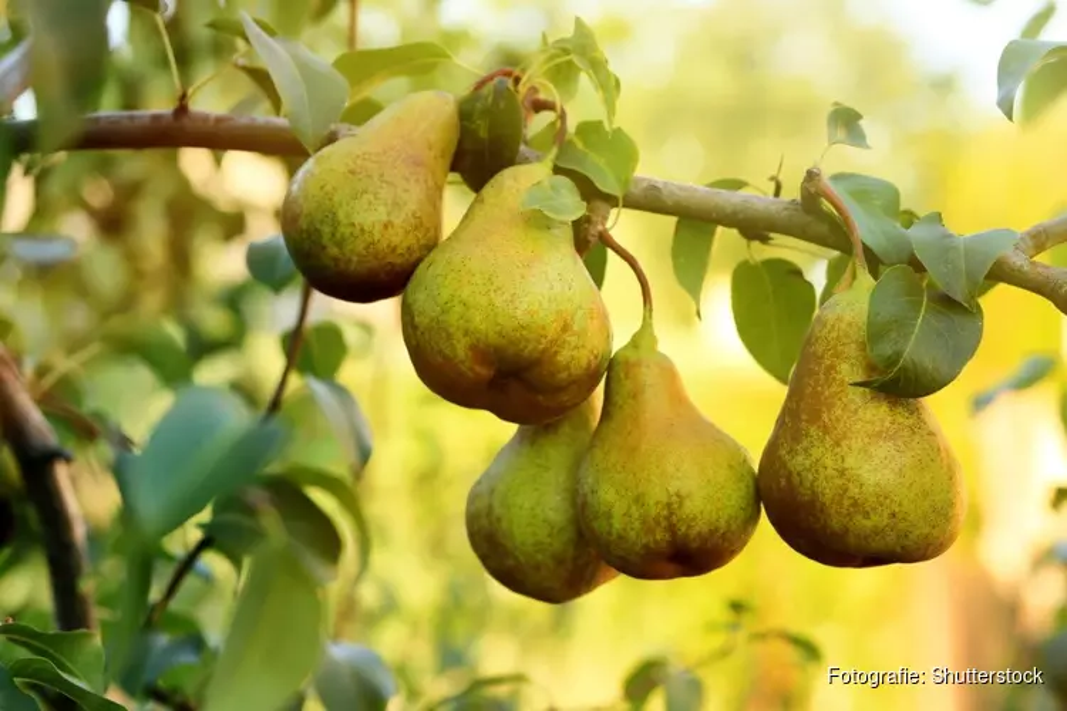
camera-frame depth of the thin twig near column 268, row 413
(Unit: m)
0.738 m

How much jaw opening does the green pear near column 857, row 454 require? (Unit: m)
0.064 m

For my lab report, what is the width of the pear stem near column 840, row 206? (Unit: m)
0.004 m

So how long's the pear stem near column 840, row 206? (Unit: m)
0.043 m

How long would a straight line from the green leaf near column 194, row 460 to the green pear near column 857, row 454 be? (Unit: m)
0.220 m

